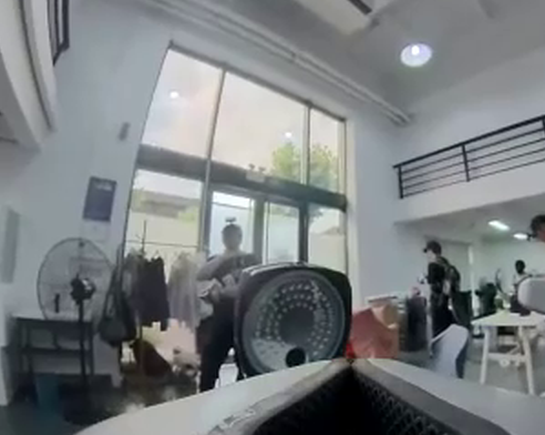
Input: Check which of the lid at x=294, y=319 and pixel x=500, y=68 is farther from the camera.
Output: pixel x=500, y=68
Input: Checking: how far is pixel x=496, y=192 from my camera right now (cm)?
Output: ~340.1 centimetres
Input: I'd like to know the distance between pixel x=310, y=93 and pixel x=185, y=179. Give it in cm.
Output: ~265.7 centimetres
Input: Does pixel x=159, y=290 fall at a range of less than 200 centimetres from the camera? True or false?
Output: false
